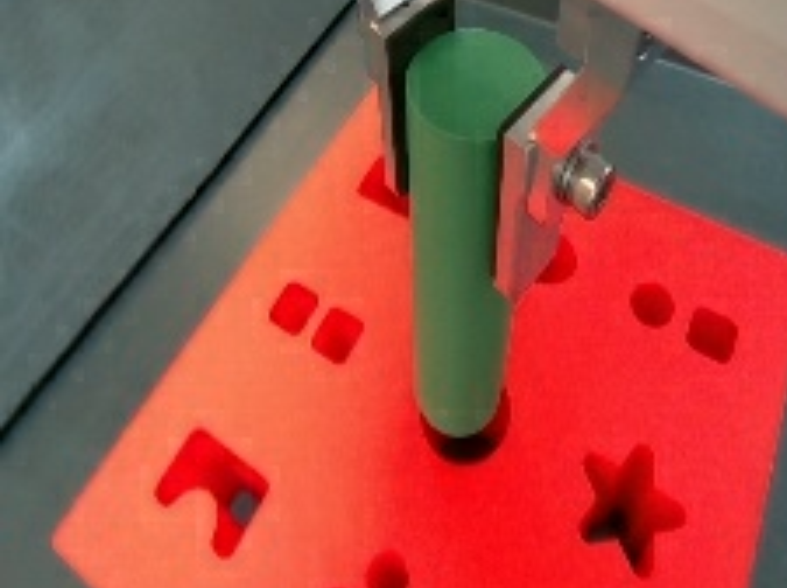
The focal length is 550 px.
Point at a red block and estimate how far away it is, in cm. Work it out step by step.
Location: (281, 523)
Edge pixels: (161, 383), (750, 574)
Size in pixels = sqrt((750 - 161)**2 + (574 - 383)**2) = 619 px
Physical size ~ 23.1 cm
Distance from the camera = focal length * physical size / size in pixels = 550 * 23.1 / 619 = 20.5 cm
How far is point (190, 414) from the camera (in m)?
0.223
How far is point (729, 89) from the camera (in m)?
0.352
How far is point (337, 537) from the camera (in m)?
0.196
